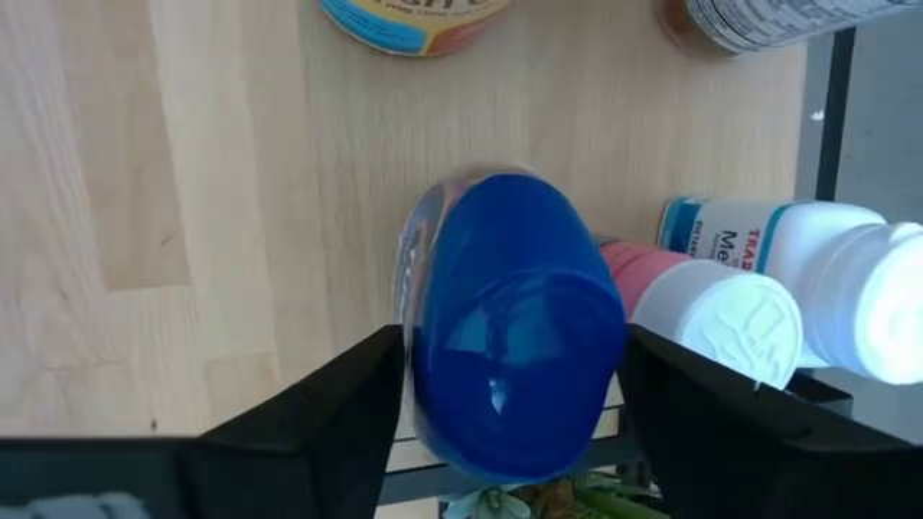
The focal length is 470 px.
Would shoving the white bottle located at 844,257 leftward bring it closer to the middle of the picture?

Yes

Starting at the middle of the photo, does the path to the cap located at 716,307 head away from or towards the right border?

Towards

